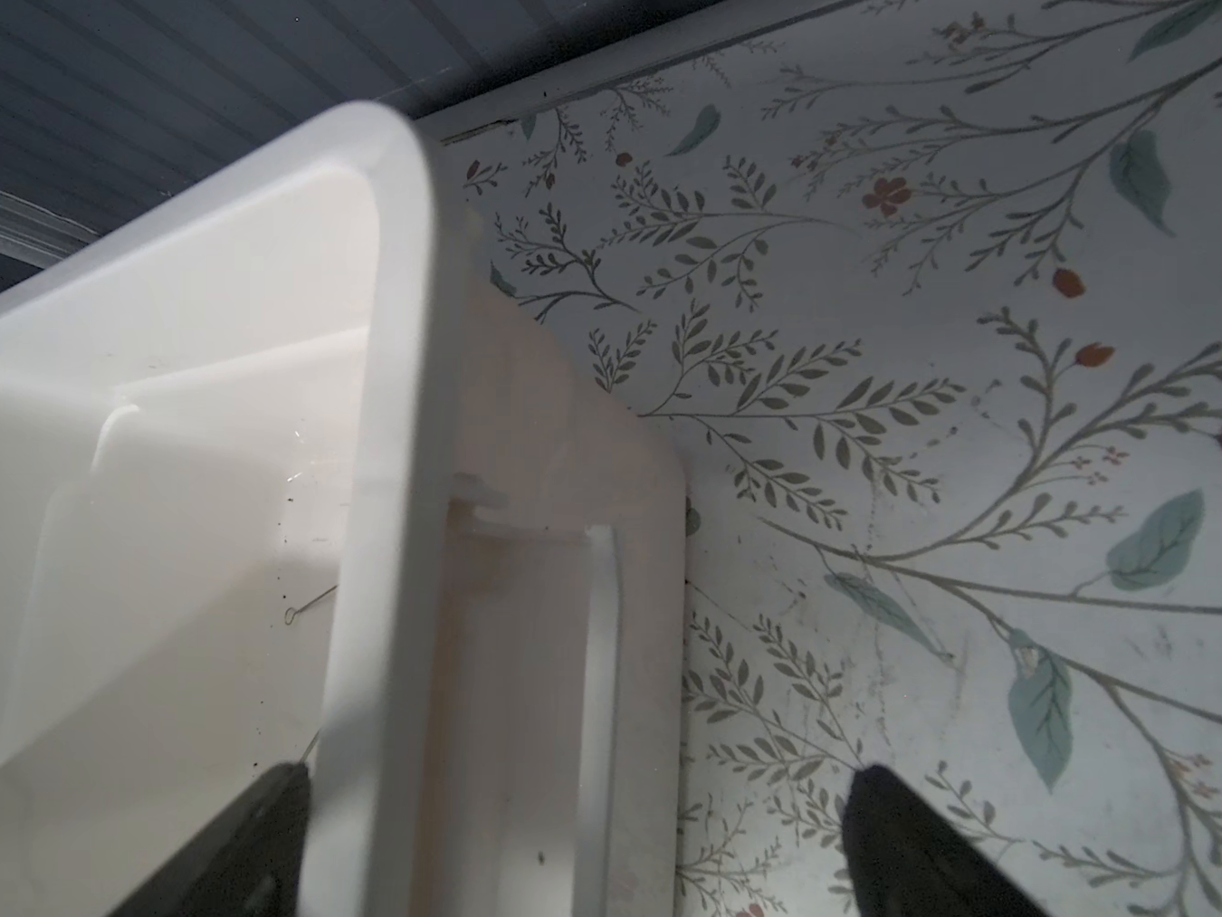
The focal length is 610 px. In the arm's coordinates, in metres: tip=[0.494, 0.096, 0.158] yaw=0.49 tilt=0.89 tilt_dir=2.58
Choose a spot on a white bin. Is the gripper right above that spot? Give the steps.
White bin: at (17, 705)
Going straight down, the gripper lands at: (788, 707)
Error right in the image ~ -0.328 m
Error up in the image ~ -0.004 m
Image right, in the arm's axes = (cos(yaw), sin(yaw)) = (cos(0.49), sin(0.49)) = (0.882, 0.471)
Image up, in the arm's axes = (-sin(yaw), cos(yaw)) = (-0.471, 0.882)
Move = error right * image right + error up * image up = -0.328 * (0.882, 0.471) + (-0.004) * (-0.471, 0.882) = (-0.287, -0.158) m
Target = tip + move = (0.494, 0.096) + (-0.287, -0.158) = (0.207, -0.062) m
Distance to move = sqrt((-0.287)**2 + (-0.158)**2) = 0.328 m
Lined up (within 0.02 m)? 0.328 >= 0.02, so no
